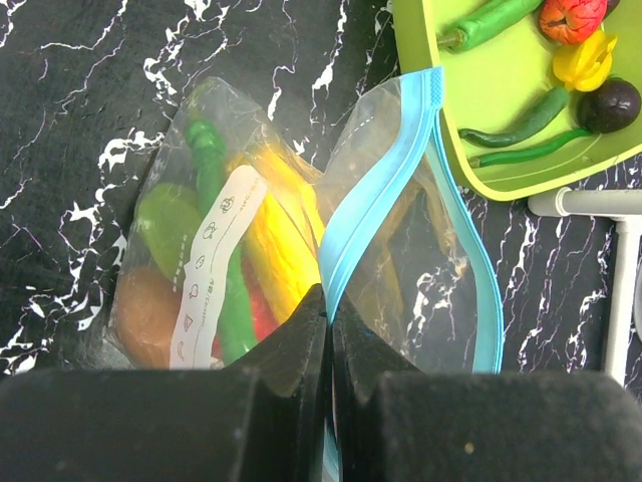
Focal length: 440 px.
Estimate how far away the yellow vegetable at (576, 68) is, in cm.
52.1
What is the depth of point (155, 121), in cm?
34.0
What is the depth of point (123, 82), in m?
0.328
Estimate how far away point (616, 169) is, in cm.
61.3
